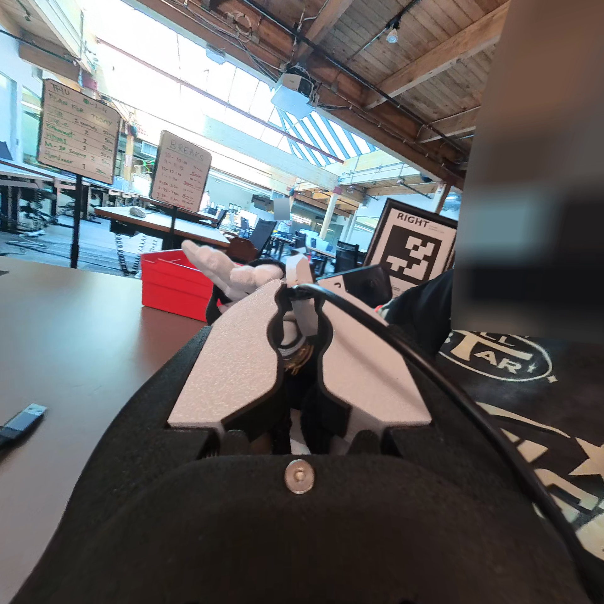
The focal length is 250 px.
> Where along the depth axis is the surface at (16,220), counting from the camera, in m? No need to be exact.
~3.07 meters
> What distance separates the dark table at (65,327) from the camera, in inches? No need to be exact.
~14 inches
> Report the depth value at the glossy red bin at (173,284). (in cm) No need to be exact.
~48 centimeters
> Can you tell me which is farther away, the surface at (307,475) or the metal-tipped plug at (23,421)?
the metal-tipped plug at (23,421)
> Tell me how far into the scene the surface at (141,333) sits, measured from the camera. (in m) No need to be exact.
~0.40 meters
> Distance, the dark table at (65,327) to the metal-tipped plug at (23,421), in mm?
~194 millimeters
